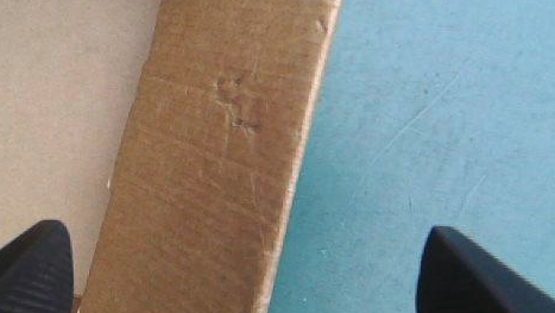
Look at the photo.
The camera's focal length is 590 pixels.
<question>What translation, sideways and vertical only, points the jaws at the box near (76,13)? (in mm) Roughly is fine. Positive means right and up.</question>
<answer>(-82, 16)</answer>
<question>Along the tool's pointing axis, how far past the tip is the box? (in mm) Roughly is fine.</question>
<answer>183</answer>
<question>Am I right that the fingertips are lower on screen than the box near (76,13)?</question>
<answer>yes</answer>
